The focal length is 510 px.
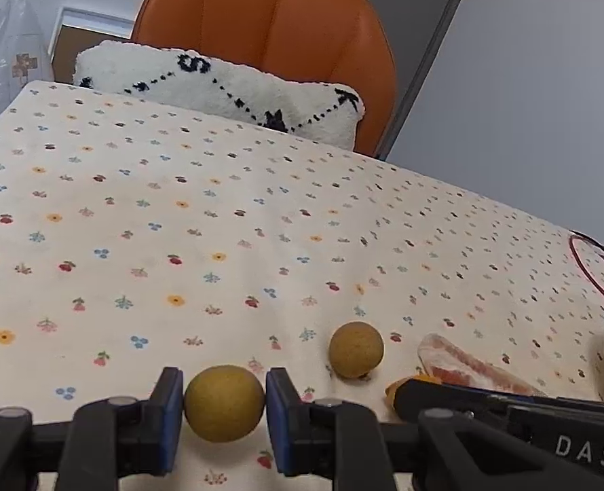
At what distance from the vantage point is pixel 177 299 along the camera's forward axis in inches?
8.91

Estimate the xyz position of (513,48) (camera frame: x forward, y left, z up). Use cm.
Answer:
(150.0, -72.7, 65.2)

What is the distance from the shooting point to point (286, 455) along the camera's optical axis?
0.342 feet

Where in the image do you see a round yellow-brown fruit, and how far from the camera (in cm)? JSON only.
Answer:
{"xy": [224, 403], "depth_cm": 13.9}

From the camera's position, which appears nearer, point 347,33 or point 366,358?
point 366,358

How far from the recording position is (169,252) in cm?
25.4

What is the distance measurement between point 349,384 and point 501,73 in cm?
161.5

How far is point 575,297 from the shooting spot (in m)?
0.458

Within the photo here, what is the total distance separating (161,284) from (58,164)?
11.7 cm

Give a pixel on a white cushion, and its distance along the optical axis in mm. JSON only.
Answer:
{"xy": [220, 89], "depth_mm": 703}

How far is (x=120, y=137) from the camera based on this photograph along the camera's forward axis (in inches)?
13.35

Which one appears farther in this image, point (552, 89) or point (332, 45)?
point (552, 89)

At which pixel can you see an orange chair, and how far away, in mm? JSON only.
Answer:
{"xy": [275, 24], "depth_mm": 847}

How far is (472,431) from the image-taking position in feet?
0.302

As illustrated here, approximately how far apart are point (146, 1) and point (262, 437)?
2.290 ft

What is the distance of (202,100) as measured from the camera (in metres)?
0.684

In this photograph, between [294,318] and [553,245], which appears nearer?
[294,318]

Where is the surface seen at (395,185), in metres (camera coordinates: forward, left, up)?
(0.479, -0.090, 0.058)

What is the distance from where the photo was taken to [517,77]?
1472 millimetres

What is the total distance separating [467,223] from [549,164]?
1.030 m
